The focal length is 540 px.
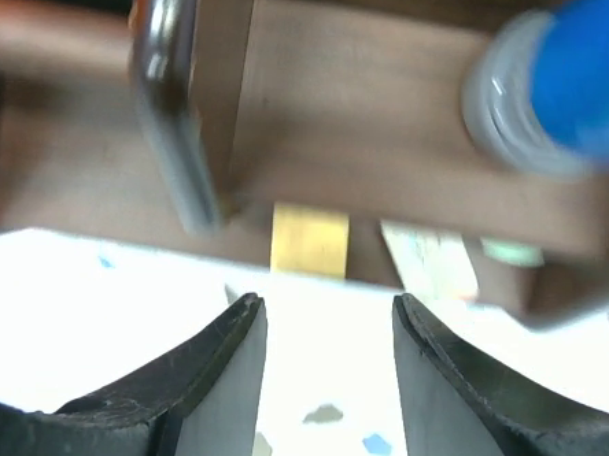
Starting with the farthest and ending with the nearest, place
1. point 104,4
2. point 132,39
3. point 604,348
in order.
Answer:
1. point 604,348
2. point 104,4
3. point 132,39

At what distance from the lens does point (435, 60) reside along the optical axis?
118 mm

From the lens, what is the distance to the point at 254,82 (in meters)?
0.119

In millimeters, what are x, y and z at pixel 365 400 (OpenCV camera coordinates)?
(25, 70, 215)

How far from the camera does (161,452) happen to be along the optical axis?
0.062 metres

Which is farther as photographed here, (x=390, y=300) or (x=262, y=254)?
(x=390, y=300)

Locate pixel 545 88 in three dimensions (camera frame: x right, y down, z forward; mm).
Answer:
(36, -21, 80)

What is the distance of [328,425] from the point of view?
21.6 centimetres

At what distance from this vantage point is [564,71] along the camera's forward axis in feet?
0.238

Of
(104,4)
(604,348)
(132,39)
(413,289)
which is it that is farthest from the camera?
(604,348)

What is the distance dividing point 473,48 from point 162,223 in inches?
3.99

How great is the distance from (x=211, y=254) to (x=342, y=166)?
63 millimetres

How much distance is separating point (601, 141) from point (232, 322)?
0.080m

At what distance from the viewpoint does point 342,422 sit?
0.216m

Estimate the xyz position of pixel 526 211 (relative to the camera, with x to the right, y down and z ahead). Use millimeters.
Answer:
(51, -4, 122)

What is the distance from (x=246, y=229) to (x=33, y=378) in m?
0.120

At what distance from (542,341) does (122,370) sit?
0.169 meters

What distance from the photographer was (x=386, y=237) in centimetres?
15.4

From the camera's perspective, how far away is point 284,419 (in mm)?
216

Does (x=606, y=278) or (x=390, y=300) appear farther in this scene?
(x=390, y=300)

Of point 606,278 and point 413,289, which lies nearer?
point 606,278

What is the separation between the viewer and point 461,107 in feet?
0.389

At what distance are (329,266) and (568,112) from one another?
0.090 meters
